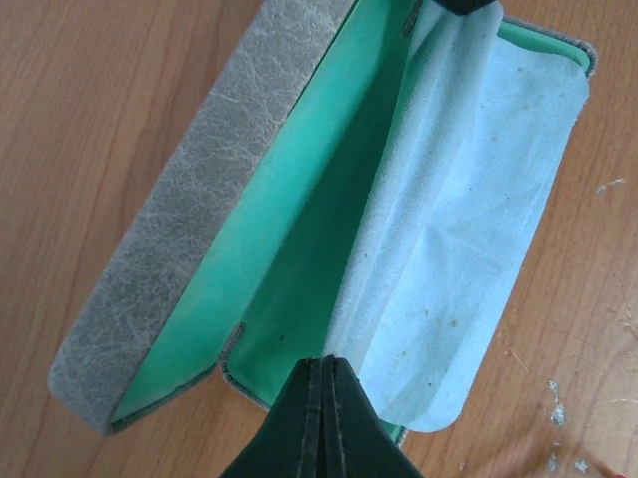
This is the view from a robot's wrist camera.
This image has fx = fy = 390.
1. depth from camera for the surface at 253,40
3.9 inches
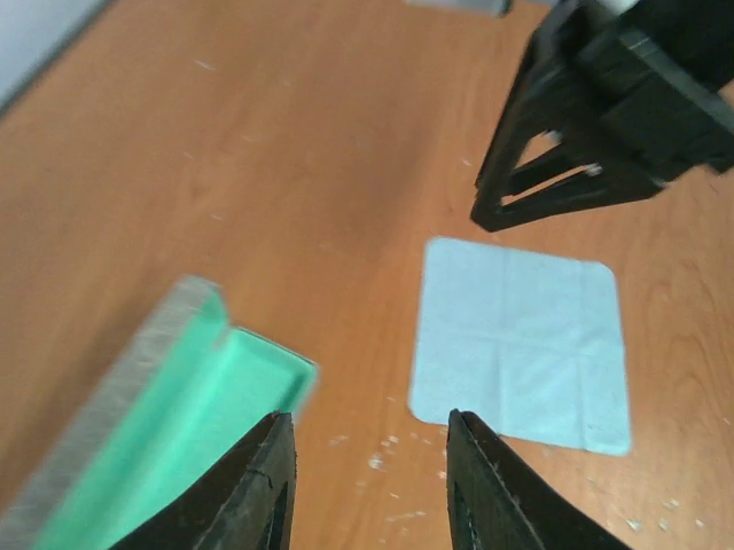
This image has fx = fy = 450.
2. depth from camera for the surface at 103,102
15.2 inches
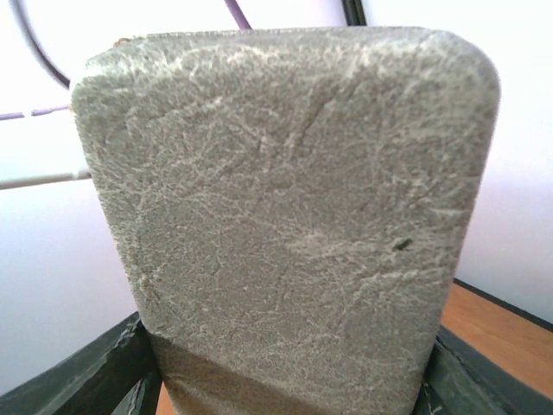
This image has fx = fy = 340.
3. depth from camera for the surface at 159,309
2.8 inches
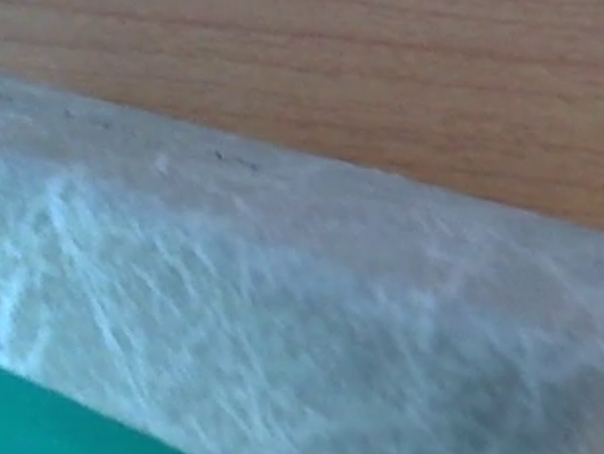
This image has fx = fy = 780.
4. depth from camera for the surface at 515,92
5.0 inches
